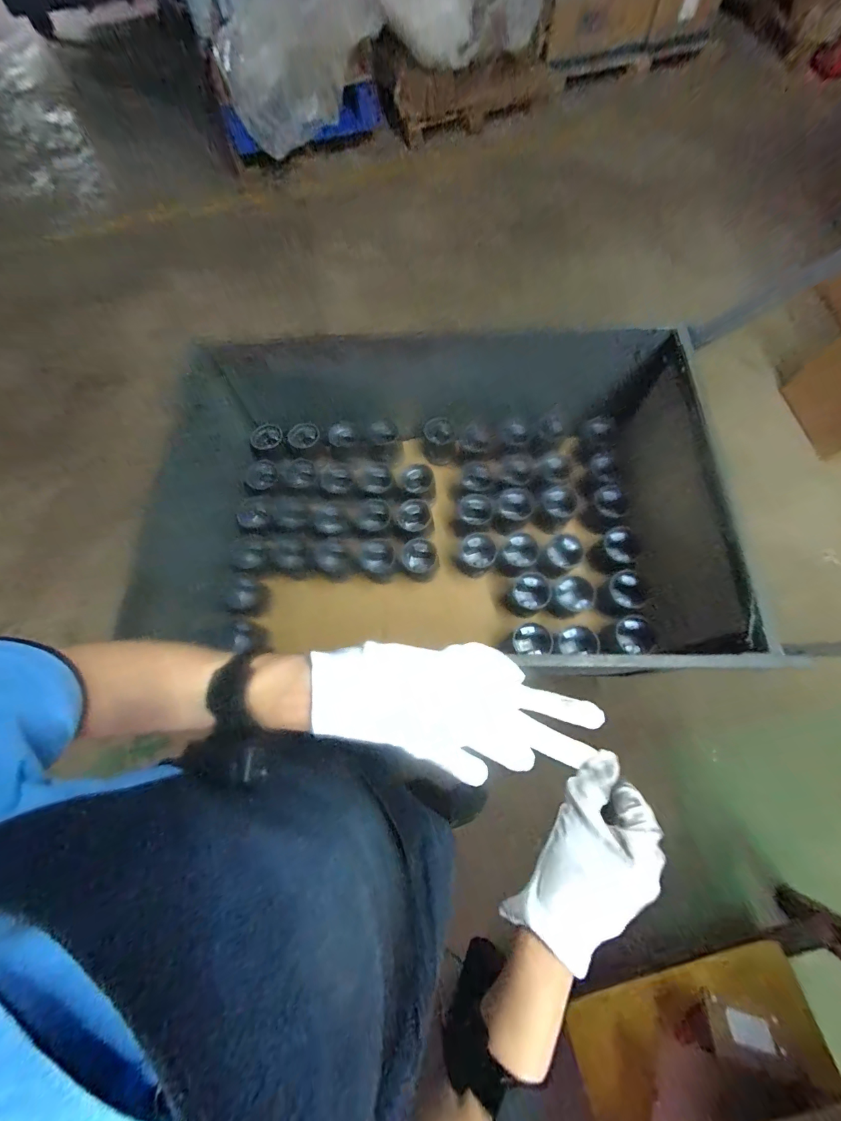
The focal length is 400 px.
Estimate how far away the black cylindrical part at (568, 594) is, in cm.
98.7
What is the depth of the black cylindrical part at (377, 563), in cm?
106.1
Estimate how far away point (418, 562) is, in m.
1.00
